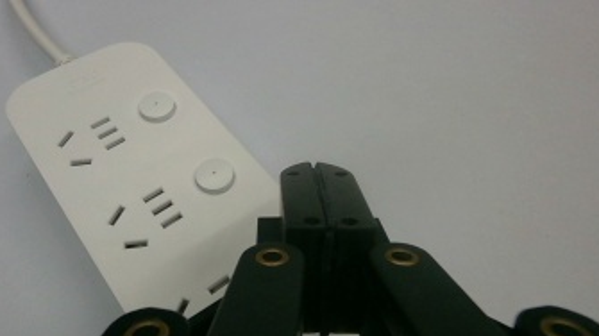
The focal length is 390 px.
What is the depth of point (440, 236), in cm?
17.2
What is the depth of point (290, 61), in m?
0.222
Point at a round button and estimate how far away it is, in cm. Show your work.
Pixel: (215, 174)
Opposite edges: (195, 176), (233, 176)
Size in pixels = 233 - 195 = 38 px
Real size ≈ 1.4 cm
Depth = focal length * real size / size in pixels = 390 * 1.4 / 38 = 14.4 cm
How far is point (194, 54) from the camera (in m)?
0.222
